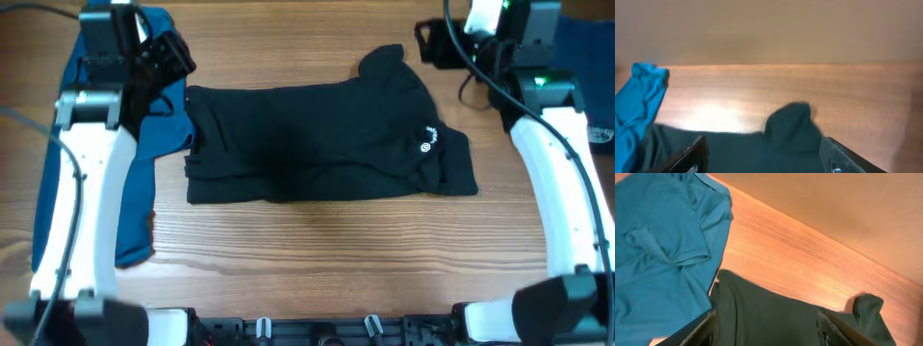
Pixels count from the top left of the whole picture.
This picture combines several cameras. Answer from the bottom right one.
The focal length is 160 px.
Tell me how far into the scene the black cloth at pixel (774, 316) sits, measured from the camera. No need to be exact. around 36cm
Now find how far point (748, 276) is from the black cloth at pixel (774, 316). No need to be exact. around 11cm
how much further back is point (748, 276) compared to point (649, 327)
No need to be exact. around 11cm
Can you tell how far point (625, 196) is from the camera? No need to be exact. around 33cm
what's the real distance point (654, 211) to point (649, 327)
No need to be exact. around 23cm
